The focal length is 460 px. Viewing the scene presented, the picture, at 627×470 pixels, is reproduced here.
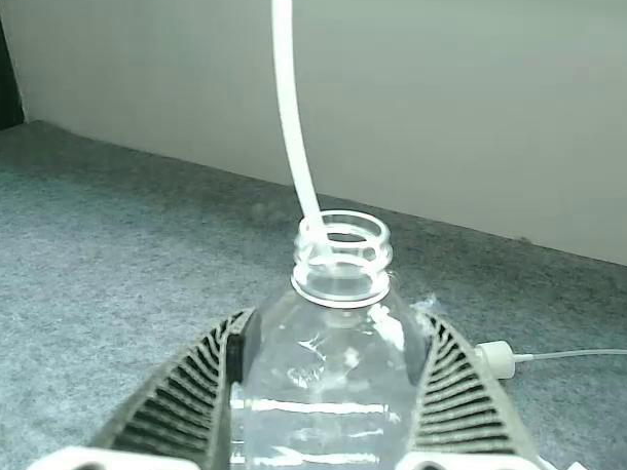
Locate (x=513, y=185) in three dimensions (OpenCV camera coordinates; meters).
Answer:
(0.190, -0.047, 0.438)

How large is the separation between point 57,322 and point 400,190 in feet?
1.10

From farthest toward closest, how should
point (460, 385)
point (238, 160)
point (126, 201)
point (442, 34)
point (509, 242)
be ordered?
1. point (238, 160)
2. point (126, 201)
3. point (509, 242)
4. point (442, 34)
5. point (460, 385)

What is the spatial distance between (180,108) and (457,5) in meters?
0.34

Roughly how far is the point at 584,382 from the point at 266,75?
1.323 feet

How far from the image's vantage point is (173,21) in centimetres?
52.0

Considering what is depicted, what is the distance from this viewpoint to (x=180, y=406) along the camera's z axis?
9.2 cm

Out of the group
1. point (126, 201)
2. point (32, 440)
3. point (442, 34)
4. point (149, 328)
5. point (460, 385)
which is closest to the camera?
point (460, 385)

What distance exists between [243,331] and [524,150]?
38.2 cm

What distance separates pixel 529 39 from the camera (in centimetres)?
38.1

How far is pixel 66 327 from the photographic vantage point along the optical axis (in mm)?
324

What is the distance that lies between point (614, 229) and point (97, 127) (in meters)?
0.63

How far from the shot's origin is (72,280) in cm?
37.2

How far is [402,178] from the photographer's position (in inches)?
19.01

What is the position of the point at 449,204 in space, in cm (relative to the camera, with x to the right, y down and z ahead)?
(14.0, -3.1, 47.3)

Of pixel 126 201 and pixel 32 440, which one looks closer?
pixel 32 440

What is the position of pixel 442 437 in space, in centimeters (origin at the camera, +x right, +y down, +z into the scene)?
(2.4, 3.8, 8.6)

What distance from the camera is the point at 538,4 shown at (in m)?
0.37

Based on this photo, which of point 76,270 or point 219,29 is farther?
point 219,29

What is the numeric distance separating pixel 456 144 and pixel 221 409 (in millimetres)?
403

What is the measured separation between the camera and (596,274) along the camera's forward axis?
1.340 feet

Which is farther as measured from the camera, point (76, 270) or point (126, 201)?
point (126, 201)

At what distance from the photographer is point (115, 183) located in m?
0.54
